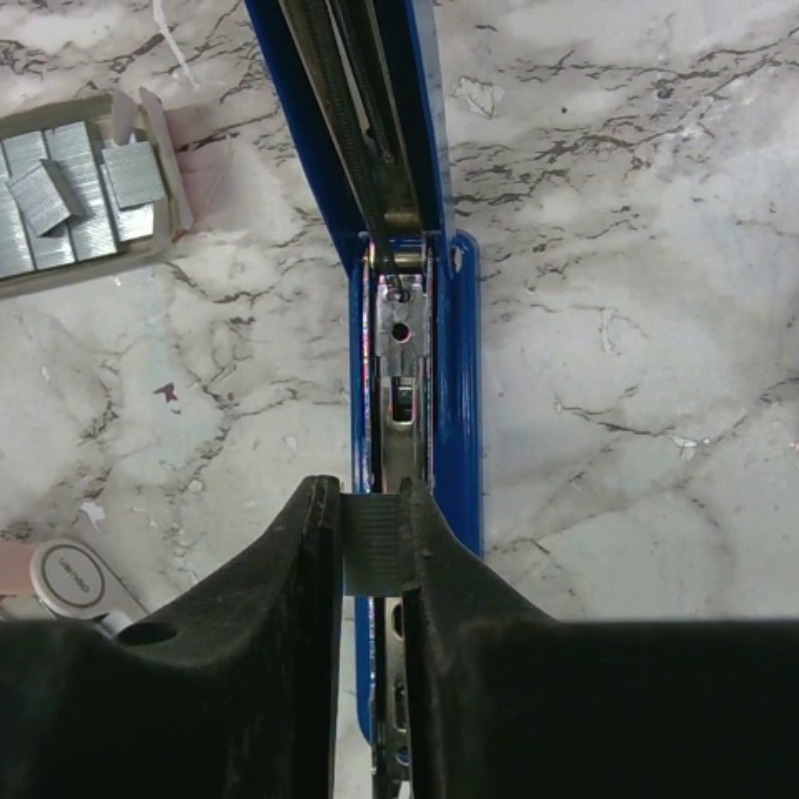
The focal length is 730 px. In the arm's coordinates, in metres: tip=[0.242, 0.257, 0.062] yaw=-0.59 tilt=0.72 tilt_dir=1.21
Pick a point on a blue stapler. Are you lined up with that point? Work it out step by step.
Blue stapler: pixel (455, 333)
Spot straight below the gripper: (371, 494)
Offset right in the image ≈ 0.012 m
Offset up in the image ≈ 0.031 m
Image right, in the arm's axes = (cos(yaw), sin(yaw)) = (cos(-0.59), sin(-0.59)) = (0.831, -0.556)
Image up, in the arm's axes = (-sin(yaw), cos(yaw)) = (0.556, 0.831)
Move = offset right × image right + offset up × image up = 0.012 × (0.831, -0.556) + 0.031 × (0.556, 0.831) = (0.027, 0.019) m
Goal = tip + move = (0.242, 0.257) + (0.027, 0.019) = (0.269, 0.276) m
Distance to move = √(0.027² + 0.019²) = 0.033 m
Lined up (within 0.02 m)? 0.033 ≥ 0.02, so no
